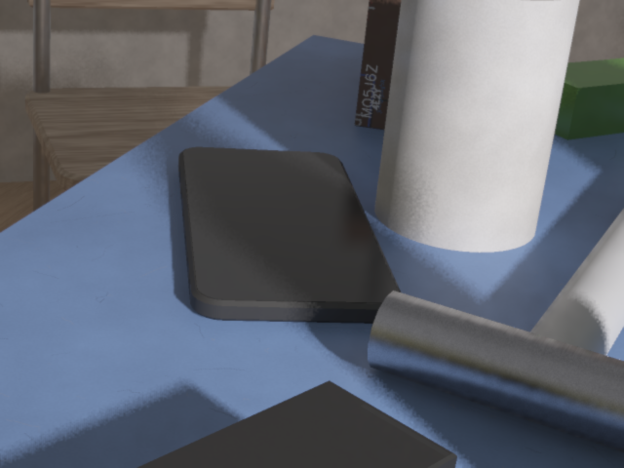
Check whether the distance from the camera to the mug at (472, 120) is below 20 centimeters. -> no
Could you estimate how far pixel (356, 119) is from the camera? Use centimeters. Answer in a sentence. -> It's about 61.8 centimeters away.
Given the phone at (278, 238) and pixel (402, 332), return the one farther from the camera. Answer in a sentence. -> The phone at (278, 238), it's more distant.
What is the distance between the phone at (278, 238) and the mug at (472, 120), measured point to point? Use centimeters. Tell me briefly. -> Straight line: 9.0 centimeters.
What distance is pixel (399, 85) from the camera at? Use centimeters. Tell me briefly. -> Roughly 47.5 centimeters from the viewpoint.
